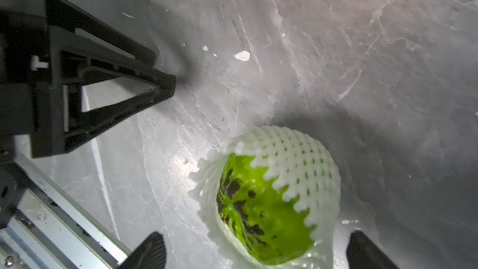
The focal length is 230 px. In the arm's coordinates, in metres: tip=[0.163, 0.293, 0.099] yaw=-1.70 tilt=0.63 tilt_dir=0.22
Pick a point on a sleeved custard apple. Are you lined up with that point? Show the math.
Sleeved custard apple: at (262, 215)
Going straight down, the gripper lands at: (260, 228)
Error right in the image ≈ 0.001 m
Error up in the image ≈ 0.005 m
Image right, in the arm's axes = (cos(yaw), sin(yaw)) = (cos(-1.70), sin(-1.70)) = (-0.129, -0.992)
Image up, in the arm's axes = (-sin(yaw), cos(yaw)) = (0.992, -0.129)
Move = error right * image right + error up * image up = 0.001 * (-0.129, -0.992) + 0.005 * (0.992, -0.129) = (0.005, -0.002) m
Target = tip + move = (0.163, 0.293) + (0.005, -0.002) = (0.168, 0.291) m
Distance to move = sqrt(0.005^2 + (-0.002)^2) = 0.005 m
Lined up (within 0.02 m)? 0.005 < 0.02, so yes
